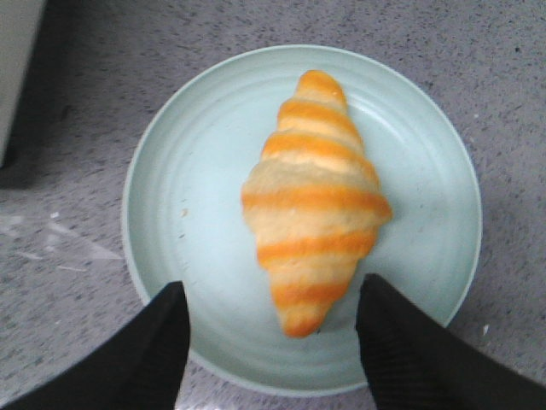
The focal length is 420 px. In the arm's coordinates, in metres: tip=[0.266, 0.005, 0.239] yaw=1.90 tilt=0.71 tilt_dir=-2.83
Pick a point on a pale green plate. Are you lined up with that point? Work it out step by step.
Pale green plate: pixel (186, 232)
Spot straight below the gripper: (275, 329)
Offset right in the image: about -0.054 m
Offset up in the image: about 0.058 m
Image right, in the arm's axes = (cos(yaw), sin(yaw)) = (cos(1.90), sin(1.90)) = (-0.323, 0.946)
Image up, in the arm's axes = (-sin(yaw), cos(yaw)) = (-0.946, -0.323)
Move = offset right * image right + offset up * image up = -0.054 * (-0.323, 0.946) + 0.058 * (-0.946, -0.323) = (-0.037, -0.070) m
Target = tip + move = (0.266, 0.005) + (-0.037, -0.070) = (0.229, -0.065) m
Length of the move = sqrt((-0.037)^2 + (-0.070)^2) = 0.079 m
Lined up (within 0.02 m)? 0.079 >= 0.02, so no
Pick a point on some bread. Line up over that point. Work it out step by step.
Bread: pixel (316, 208)
Spot straight below the gripper: (275, 329)
Offset right in the image: about 0.022 m
Offset up in the image: about 0.057 m
Image right, in the arm's axes = (cos(yaw), sin(yaw)) = (cos(1.90), sin(1.90)) = (-0.323, 0.946)
Image up, in the arm's axes = (-sin(yaw), cos(yaw)) = (-0.946, -0.323)
Move = offset right * image right + offset up * image up = 0.022 * (-0.323, 0.946) + 0.057 * (-0.946, -0.323) = (-0.061, 0.002) m
Target = tip + move = (0.266, 0.005) + (-0.061, 0.002) = (0.205, 0.007) m
Length of the move = sqrt((-0.061)^2 + 0.002^2) = 0.061 m
Lined up already (within 0.02 m)? 0.061 >= 0.02, so no
